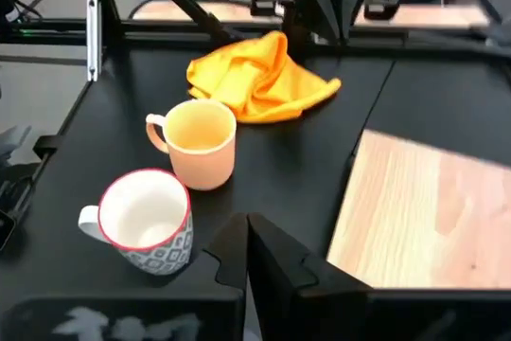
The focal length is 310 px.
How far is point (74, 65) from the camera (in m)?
2.016
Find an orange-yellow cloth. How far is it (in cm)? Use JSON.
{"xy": [261, 74], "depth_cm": 50.1}
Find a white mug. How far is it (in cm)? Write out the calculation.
Location: (143, 223)
Opposite edges: (97, 222), (191, 222)
Size in pixels = 191 − 97 = 94 px
True size ≈ 8.4 cm
Distance = focal length × true size / size in pixels = 310 × 8.4 / 94 = 27.7 cm
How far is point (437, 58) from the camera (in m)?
0.548
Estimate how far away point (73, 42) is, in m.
0.641
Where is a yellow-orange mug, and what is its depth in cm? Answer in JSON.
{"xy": [200, 142], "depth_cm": 41.4}
